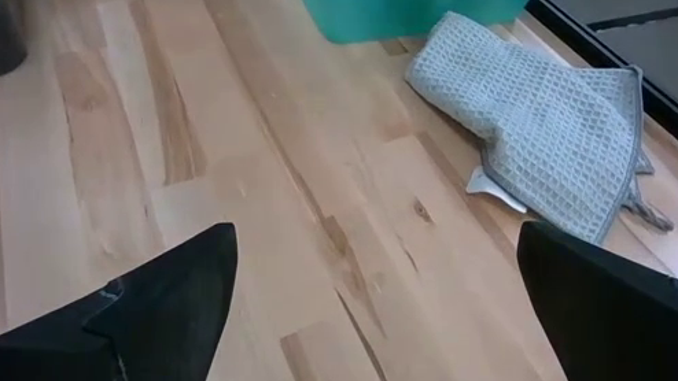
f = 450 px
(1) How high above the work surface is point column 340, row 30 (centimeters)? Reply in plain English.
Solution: Its height is 1.5 cm.
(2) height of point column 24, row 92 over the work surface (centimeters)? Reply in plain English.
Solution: It's 0.0 cm up.
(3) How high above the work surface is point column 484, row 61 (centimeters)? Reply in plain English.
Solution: It's 2.5 cm up.
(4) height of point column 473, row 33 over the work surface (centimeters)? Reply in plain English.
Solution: It's 2.7 cm up.
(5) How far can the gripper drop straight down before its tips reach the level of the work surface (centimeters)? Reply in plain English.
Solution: The tips are 17.0 cm up.
